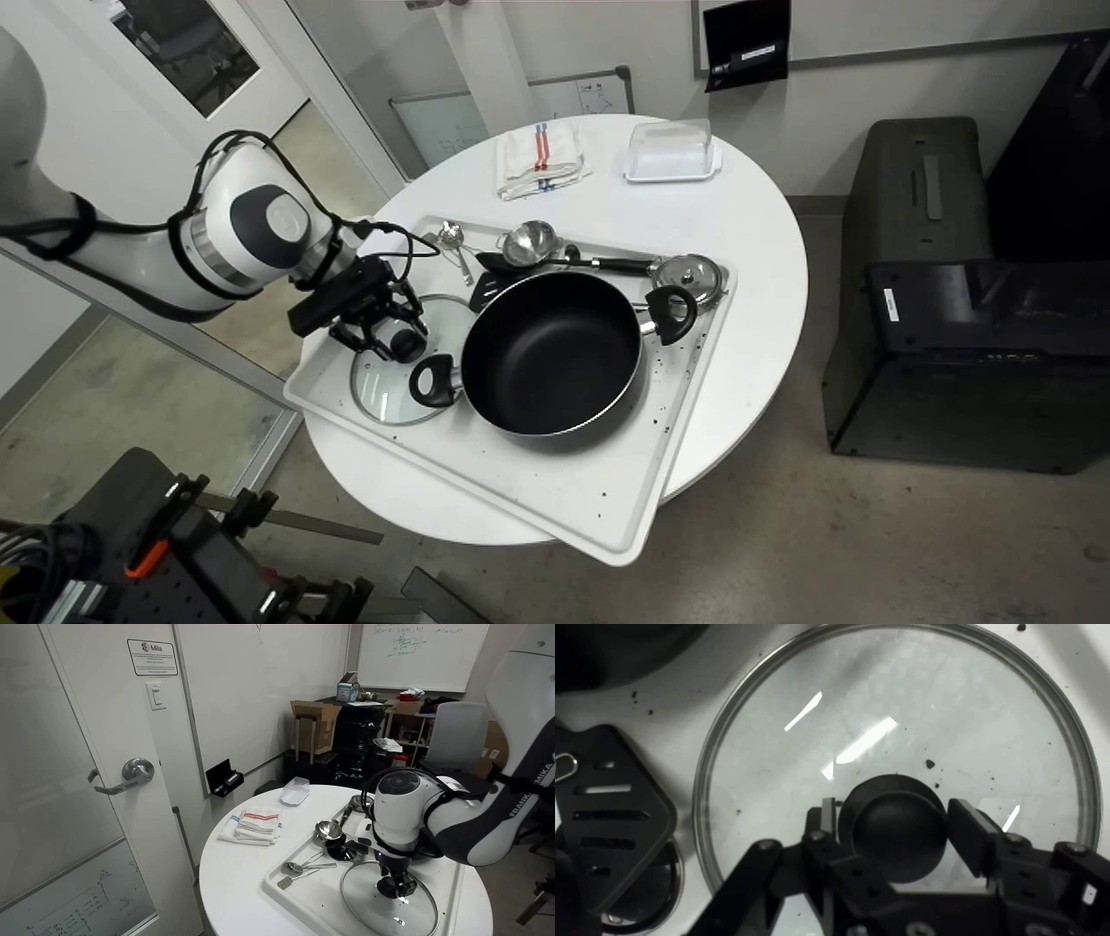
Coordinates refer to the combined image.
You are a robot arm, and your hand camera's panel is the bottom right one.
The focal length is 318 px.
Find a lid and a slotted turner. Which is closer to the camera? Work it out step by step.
Lid: pixel (901, 754), depth ≈ 21.3 cm
Slotted turner: pixel (610, 830), depth ≈ 19.2 cm
Depths: 19.2 < 21.3
Closer: slotted turner
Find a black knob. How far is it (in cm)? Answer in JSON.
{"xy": [900, 836], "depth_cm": 15.2}
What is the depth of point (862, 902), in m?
0.09
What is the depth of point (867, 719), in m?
0.21
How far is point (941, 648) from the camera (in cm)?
20.3
